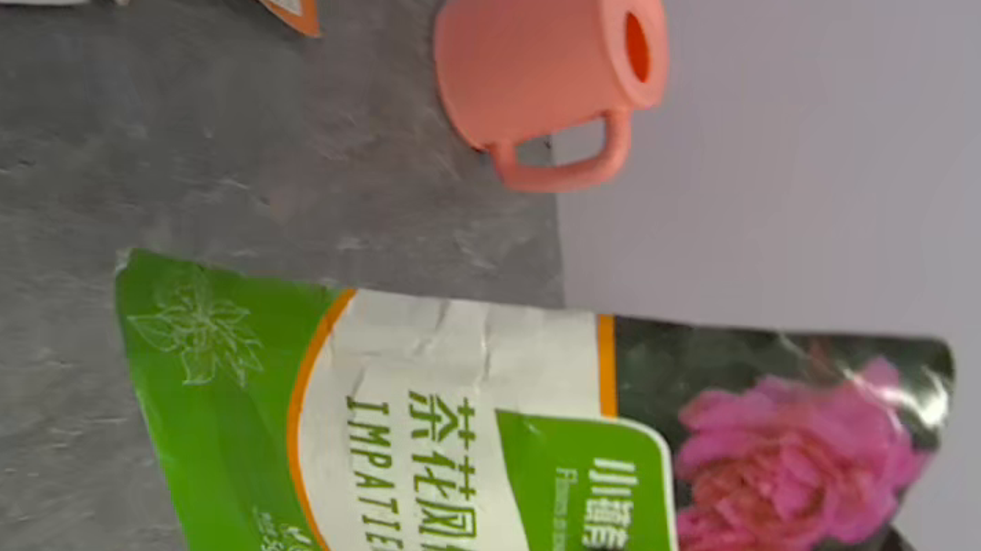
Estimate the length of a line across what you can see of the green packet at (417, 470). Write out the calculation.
Actual size ≈ 15.5 cm
Edge pixels: (153, 441), (887, 523)
Size in pixels = √((887 − 153)² + (523 − 441)²) = 739 px
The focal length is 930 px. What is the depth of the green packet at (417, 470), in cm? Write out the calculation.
Distance = focal length × actual size ÷ size in pixels = 930 × 15.5 ÷ 739 = 19.5 cm
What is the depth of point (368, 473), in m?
0.20
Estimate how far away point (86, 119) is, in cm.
38.4
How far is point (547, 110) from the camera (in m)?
0.57
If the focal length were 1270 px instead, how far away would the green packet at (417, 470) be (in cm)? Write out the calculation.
Distance = focal length × actual size ÷ size in pixels = 1270 × 15.5 ÷ 739 = 26.6 cm
